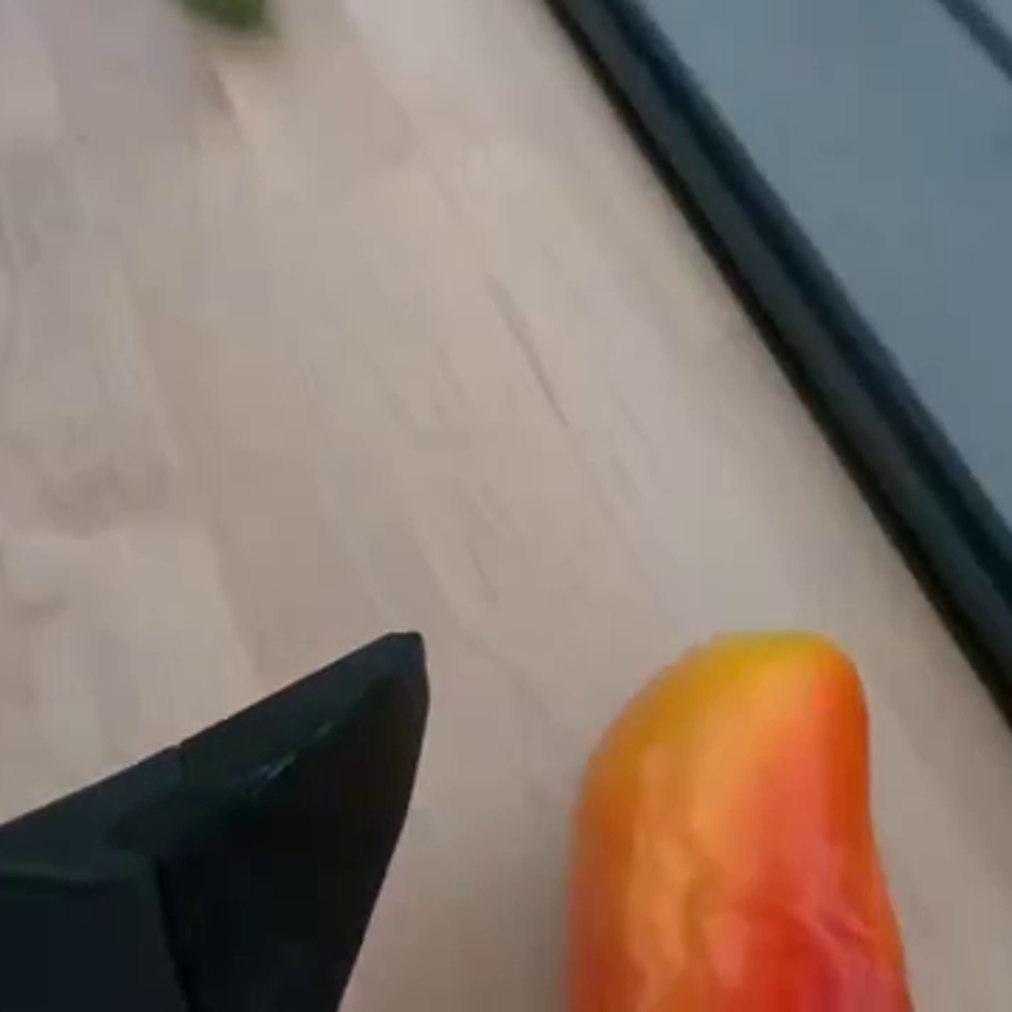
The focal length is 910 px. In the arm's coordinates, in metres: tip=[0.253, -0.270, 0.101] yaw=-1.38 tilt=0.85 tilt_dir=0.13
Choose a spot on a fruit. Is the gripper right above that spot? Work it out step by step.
Fruit: pixel (746, 827)
Where the gripper would land: (669, 773)
Offset right in the image ≈ 0.012 m
Offset up in the image ≈ -0.010 m
Image right, in the arm's axes = (cos(yaw), sin(yaw)) = (cos(-1.38), sin(-1.38)) = (0.190, -0.982)
Image up, in the arm's axes = (-sin(yaw), cos(yaw)) = (0.982, 0.190)
Move = offset right · image right + offset up · image up = 0.012 · (0.190, -0.982) + (-0.010) · (0.982, 0.190) = (-0.008, -0.014) m
New position = tip + move = (0.253, -0.270) + (-0.008, -0.014) = (0.245, -0.284) m
Length of the move = √((-0.008)² + (-0.014)²) = 0.016 m
Lined up (within 0.02 m)? 0.016 < 0.02, so yes
